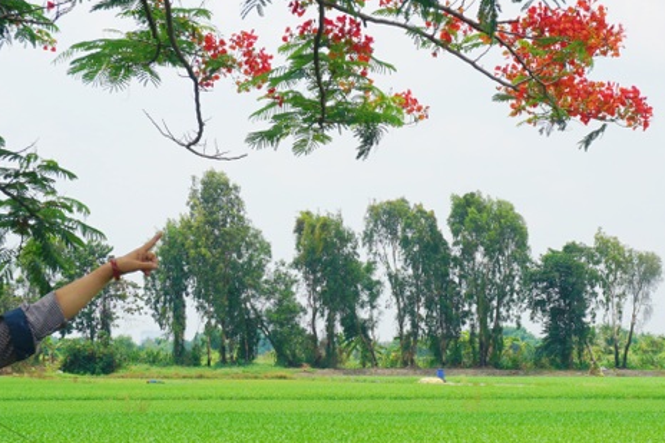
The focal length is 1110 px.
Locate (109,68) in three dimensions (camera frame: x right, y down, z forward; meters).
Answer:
(-1.73, -1.20, 8.76)

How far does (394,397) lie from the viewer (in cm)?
3600

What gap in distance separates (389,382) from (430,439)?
110ft

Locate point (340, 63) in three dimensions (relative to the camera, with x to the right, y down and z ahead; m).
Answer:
(0.06, -1.11, 7.81)

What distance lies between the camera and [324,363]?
69.1 meters

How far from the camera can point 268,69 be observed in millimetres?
8705

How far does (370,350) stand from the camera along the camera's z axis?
2745 inches

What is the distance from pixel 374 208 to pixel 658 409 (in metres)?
44.0

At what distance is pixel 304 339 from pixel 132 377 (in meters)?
16.6

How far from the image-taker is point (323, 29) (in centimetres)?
765

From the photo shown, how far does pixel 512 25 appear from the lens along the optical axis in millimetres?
7022

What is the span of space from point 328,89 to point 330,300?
6156 centimetres

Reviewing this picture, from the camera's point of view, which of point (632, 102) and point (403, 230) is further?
point (403, 230)

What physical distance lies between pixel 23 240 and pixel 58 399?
87.3 ft

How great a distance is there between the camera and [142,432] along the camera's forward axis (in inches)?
811

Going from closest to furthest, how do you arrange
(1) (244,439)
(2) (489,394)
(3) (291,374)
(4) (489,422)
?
(1) (244,439), (4) (489,422), (2) (489,394), (3) (291,374)

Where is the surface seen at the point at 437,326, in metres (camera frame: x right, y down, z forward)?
(6.87, 6.79, 72.11)

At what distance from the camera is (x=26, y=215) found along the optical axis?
7.82 metres

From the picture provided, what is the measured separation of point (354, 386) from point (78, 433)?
85.8ft

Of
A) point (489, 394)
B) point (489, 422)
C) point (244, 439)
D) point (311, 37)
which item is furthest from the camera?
point (489, 394)

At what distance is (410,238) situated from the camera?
7155 centimetres

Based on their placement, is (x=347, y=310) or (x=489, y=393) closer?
(x=489, y=393)

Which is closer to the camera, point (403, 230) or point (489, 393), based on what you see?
point (489, 393)
